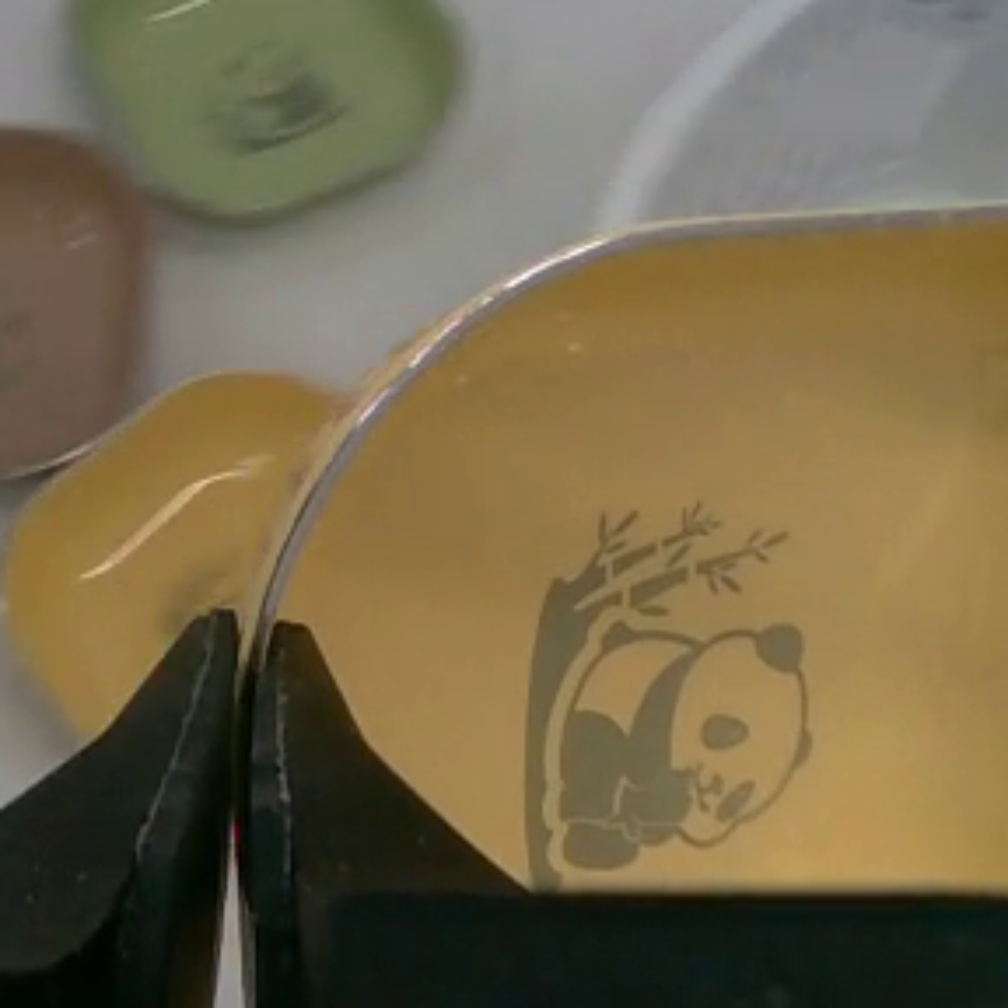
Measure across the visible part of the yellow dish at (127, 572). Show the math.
Actual size ≈ 14.3 cm
Opposite edges: (14, 660), (318, 385)
Size in the image = √((318 − 14)² + (660 − 385)²) = 410 px
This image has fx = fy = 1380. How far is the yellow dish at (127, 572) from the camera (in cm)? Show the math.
Depth = focal length × actual size ÷ size in the image = 1380 × 14.3 ÷ 410 = 48.1 cm
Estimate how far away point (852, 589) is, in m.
0.198
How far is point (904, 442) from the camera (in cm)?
19.3
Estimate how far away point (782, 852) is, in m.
0.203
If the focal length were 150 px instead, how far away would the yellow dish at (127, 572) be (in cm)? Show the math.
Depth = focal length × actual size ÷ size in the image = 150 × 14.3 ÷ 410 = 5.2 cm
